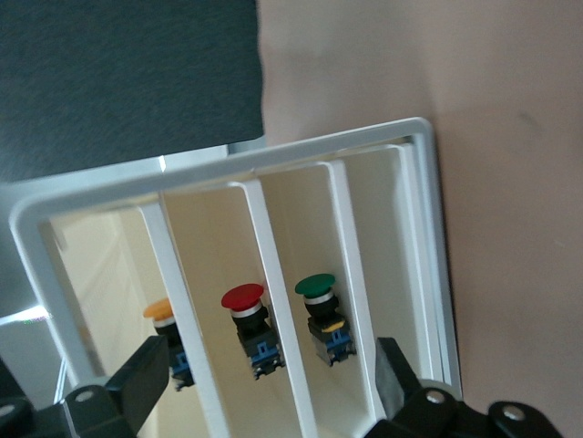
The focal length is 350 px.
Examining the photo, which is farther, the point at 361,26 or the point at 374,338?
the point at 374,338

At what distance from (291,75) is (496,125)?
0.346m

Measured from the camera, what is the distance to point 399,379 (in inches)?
4.56

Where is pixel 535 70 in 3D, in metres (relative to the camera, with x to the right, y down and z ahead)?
(0.140, -0.088, 0.203)

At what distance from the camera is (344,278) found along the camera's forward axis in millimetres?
307

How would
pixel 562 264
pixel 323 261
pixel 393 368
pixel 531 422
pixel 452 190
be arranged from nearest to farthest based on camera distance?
1. pixel 531 422
2. pixel 393 368
3. pixel 562 264
4. pixel 452 190
5. pixel 323 261

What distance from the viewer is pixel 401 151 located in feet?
0.930

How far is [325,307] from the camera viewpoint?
12.61 inches

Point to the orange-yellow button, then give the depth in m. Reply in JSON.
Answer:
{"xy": [160, 310], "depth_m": 0.303}

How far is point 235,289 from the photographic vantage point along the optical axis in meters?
0.321

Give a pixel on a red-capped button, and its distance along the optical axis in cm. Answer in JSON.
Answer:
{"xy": [244, 299], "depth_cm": 30.6}

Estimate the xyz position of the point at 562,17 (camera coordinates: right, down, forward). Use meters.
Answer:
(0.141, -0.108, 0.185)

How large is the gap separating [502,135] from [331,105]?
0.236m

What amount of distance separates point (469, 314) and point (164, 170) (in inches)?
10.51

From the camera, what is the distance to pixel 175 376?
305 mm

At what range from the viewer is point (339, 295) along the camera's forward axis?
32.7 cm

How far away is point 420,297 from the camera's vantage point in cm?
31.8

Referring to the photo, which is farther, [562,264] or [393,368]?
[562,264]

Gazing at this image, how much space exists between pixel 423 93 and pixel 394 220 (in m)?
0.108
